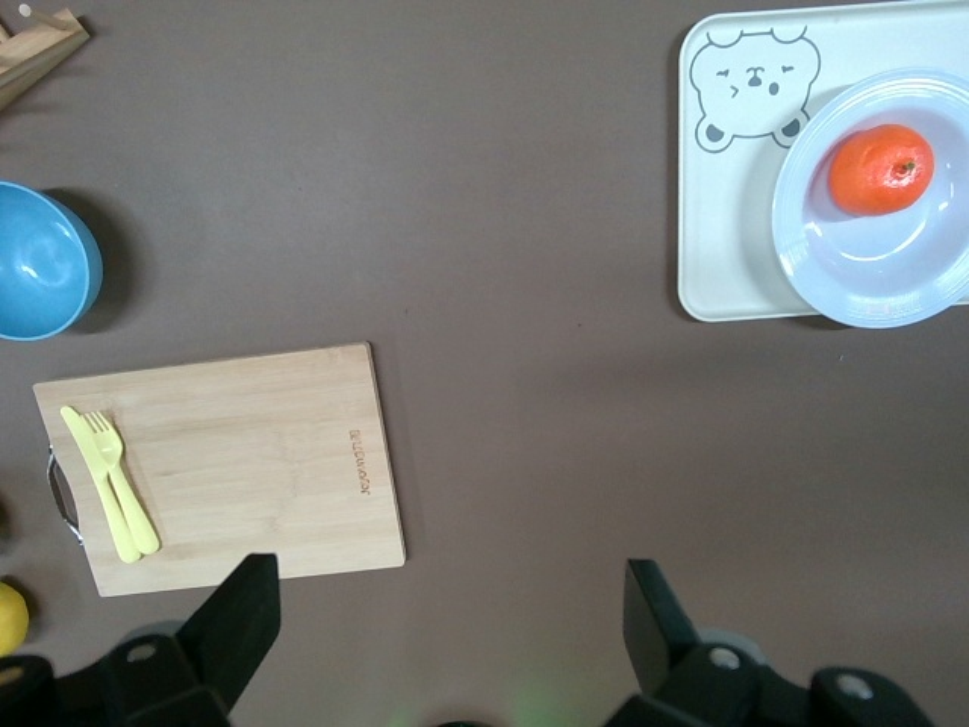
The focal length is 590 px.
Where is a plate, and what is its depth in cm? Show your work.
Pixel: (886, 271)
Endpoints: (870, 78), (870, 326)
Span in the image = 326 − 78 = 248 px
Real span ≈ 22.2 cm
Distance = focal length × real span / span in the image = 590 × 22.2 / 248 = 52.8 cm
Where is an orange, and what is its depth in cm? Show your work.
Pixel: (883, 167)
Endpoints: (881, 126), (881, 214)
Span in the image = 214 − 126 = 88 px
Real span ≈ 7.4 cm
Distance = focal length × real span / span in the image = 590 × 7.4 / 88 = 49.6 cm
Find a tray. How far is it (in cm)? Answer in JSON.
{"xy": [798, 56], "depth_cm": 51.6}
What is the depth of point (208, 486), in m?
0.589
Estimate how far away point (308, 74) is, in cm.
51.5
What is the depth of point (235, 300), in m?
0.560
